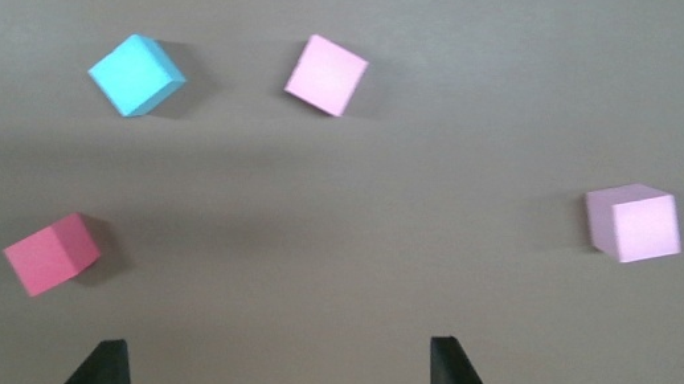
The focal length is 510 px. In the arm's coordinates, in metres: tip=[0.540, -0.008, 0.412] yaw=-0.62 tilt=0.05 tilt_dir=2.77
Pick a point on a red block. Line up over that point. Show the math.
Red block: at (57, 252)
Spot straight below the gripper: (322, 163)
Error right in the image: about -0.275 m
Error up in the image: about -0.082 m
Image right, in the arm's axes = (cos(yaw), sin(yaw)) = (cos(-0.62), sin(-0.62)) = (0.814, -0.581)
Image up, in the arm's axes = (-sin(yaw), cos(yaw)) = (0.581, 0.814)
Move = error right * image right + error up * image up = -0.275 * (0.814, -0.581) + (-0.082) * (0.581, 0.814) = (-0.271, 0.093) m
New position = tip + move = (0.540, -0.008) + (-0.271, 0.093) = (0.269, 0.085) m
Length of the move = sqrt((-0.271)^2 + 0.093^2) = 0.287 m
Lined up before moving (within 0.02 m)? 0.287 >= 0.02, so no
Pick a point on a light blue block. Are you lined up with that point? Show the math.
Light blue block: at (136, 76)
Spot straight below the gripper: (322, 163)
Error right in the image: about -0.180 m
Error up in the image: about 0.097 m
Image right, in the arm's axes = (cos(yaw), sin(yaw)) = (cos(-0.62), sin(-0.62)) = (0.814, -0.581)
Image up, in the arm's axes = (-sin(yaw), cos(yaw)) = (0.581, 0.814)
Move = error right * image right + error up * image up = -0.180 * (0.814, -0.581) + 0.097 * (0.581, 0.814) = (-0.090, 0.184) m
New position = tip + move = (0.540, -0.008) + (-0.090, 0.184) = (0.450, 0.176) m
Length of the move = sqrt((-0.090)^2 + 0.184^2) = 0.205 m
Lined up (within 0.02 m)? 0.205 >= 0.02, so no
